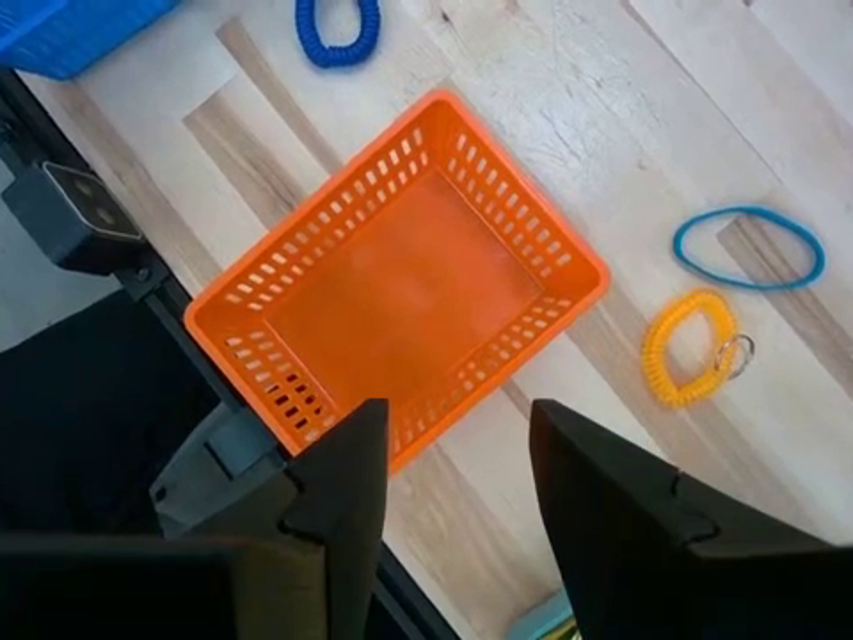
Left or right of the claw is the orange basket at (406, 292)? left
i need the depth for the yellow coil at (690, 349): roughly 29.5 cm
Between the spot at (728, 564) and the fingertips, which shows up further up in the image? the fingertips
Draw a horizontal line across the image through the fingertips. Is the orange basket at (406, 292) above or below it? above
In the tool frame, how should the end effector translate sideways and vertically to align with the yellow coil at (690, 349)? right 13.4 cm, down 6.1 cm
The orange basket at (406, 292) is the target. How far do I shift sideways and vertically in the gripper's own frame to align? left 1.2 cm, down 3.6 cm
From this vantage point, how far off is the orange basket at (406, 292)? roughly 30.3 cm
